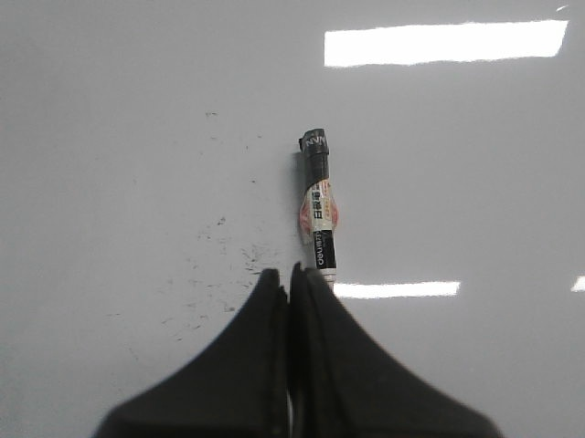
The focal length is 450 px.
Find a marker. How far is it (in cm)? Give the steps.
Location: (317, 216)
Edges: (301, 209), (336, 209)
Apparent size = 336 − 301 = 35 px
Physical size ≈ 2.7 cm
Distance = focal length × physical size ÷ apparent size = 450 × 2.7 ÷ 35 = 34.7 cm
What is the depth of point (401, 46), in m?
0.390
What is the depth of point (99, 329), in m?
0.331
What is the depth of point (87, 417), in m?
0.315
